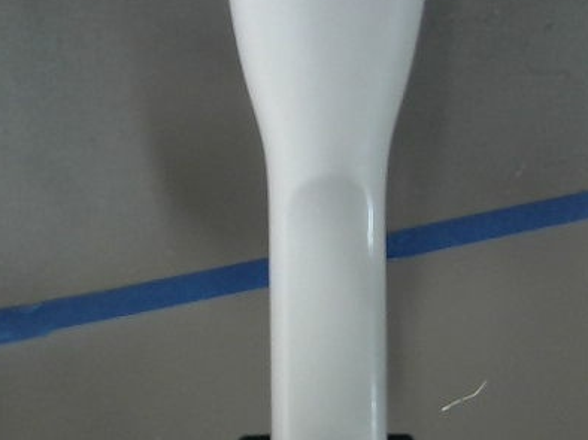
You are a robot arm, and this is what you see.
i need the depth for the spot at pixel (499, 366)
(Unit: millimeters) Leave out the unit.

242

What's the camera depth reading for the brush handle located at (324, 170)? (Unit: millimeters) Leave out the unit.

128

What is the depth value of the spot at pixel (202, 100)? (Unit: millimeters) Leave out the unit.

185

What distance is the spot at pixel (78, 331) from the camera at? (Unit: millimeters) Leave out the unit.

202

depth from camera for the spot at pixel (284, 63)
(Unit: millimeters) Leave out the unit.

126

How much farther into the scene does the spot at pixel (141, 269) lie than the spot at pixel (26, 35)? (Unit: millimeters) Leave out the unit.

31

